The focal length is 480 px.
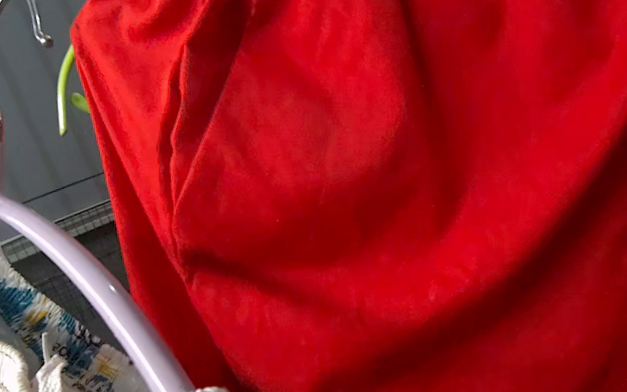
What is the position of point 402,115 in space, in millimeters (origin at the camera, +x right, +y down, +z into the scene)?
(44, -36, 240)

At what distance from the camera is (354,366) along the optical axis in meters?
0.270

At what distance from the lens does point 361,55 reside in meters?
0.244

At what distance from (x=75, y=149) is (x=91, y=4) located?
545mm

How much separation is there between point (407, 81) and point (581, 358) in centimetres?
16.2

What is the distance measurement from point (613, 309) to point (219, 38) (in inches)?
9.45

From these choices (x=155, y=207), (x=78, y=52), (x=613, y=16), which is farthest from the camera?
(x=78, y=52)

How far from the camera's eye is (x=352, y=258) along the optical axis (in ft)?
0.846

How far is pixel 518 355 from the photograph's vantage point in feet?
0.828

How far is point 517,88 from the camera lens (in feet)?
0.777

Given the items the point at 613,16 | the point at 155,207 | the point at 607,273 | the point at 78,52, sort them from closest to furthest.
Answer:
the point at 613,16
the point at 607,273
the point at 155,207
the point at 78,52

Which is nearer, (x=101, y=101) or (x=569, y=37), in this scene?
(x=569, y=37)

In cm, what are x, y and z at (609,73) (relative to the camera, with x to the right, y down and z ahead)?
(13.2, -5.0, 21.7)

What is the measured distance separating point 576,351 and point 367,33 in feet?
0.614

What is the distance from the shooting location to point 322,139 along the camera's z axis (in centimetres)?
24.8

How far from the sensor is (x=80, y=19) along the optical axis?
0.285 m

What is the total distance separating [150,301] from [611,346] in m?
0.260

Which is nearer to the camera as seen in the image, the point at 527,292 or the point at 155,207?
the point at 527,292

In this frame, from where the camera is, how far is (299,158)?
247 mm

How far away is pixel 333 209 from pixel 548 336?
131 mm

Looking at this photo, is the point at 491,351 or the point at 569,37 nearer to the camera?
the point at 569,37

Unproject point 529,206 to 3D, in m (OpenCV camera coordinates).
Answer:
(0.104, 0.006, 0.231)

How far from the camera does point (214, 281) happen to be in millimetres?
267
